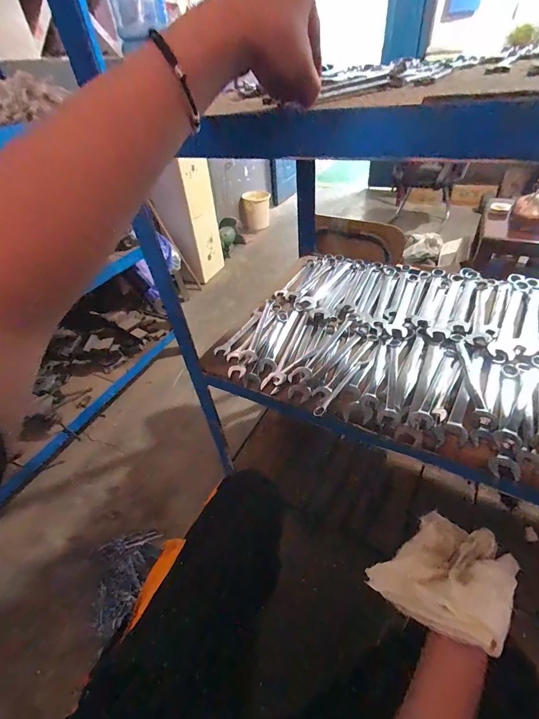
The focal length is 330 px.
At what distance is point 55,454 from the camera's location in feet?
4.192

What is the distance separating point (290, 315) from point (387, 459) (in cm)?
41.4

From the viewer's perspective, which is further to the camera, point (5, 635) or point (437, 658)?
point (5, 635)

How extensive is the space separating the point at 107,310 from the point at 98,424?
20.56 inches

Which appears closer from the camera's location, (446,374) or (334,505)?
(334,505)

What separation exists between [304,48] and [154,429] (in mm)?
1361

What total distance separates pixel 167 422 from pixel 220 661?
1.026 m

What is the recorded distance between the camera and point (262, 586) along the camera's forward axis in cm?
52.6

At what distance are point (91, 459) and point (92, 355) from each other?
1.461 ft

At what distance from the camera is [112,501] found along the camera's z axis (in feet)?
3.782

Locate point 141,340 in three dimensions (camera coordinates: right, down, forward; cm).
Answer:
(-59.9, -9.1, 154.3)

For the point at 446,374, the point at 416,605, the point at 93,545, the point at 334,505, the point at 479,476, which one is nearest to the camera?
the point at 416,605

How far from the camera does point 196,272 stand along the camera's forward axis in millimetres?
2339

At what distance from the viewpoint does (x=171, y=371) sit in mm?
1556

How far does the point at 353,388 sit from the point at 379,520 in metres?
0.230

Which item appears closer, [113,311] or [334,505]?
[334,505]

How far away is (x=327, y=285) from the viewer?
35.62 inches

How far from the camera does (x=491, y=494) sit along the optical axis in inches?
19.01

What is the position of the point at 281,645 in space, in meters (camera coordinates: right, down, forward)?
(0.018, 0.414, 0.476)

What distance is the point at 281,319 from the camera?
2.640 ft

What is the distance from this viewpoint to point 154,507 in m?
1.116

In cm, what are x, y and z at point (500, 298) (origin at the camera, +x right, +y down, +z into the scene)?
(54.1, -14.3, 76.9)

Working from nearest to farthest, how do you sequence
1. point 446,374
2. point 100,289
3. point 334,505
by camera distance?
1. point 334,505
2. point 446,374
3. point 100,289
